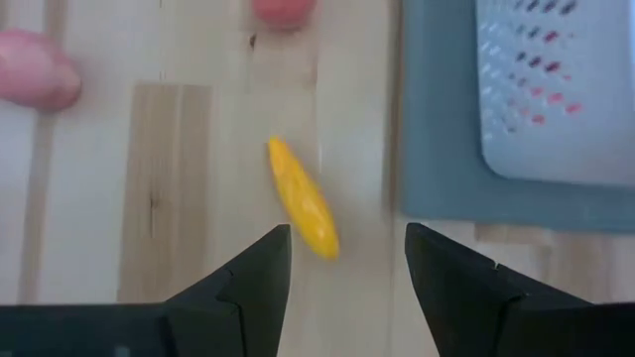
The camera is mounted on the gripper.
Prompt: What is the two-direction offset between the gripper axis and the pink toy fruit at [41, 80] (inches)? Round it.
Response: left by 5 in, then up by 2 in

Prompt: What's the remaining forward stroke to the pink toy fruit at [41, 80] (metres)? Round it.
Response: approx. 0.04 m

